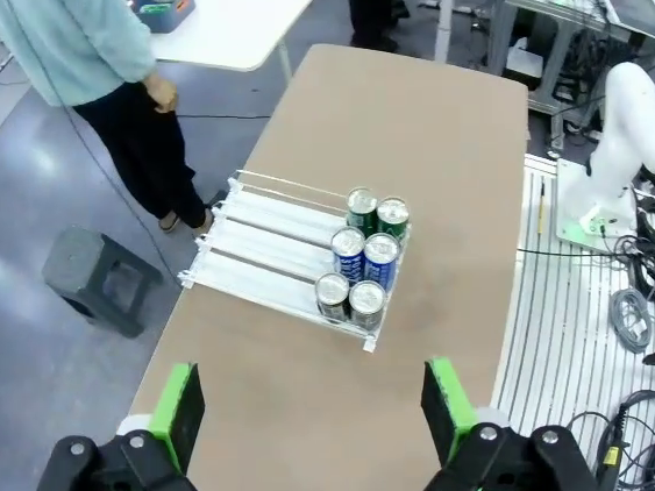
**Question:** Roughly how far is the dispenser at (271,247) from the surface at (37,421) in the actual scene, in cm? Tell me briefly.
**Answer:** Around 161.6cm.

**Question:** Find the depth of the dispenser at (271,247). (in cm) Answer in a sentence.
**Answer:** The camera is 79.5cm from the dispenser at (271,247).

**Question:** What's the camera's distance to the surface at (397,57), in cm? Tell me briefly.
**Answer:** Depth: 103.0cm.

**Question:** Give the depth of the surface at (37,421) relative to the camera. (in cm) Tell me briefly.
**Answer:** 147.7cm from the camera.

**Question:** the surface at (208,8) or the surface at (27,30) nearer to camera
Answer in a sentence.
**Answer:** The surface at (27,30) sits closer.

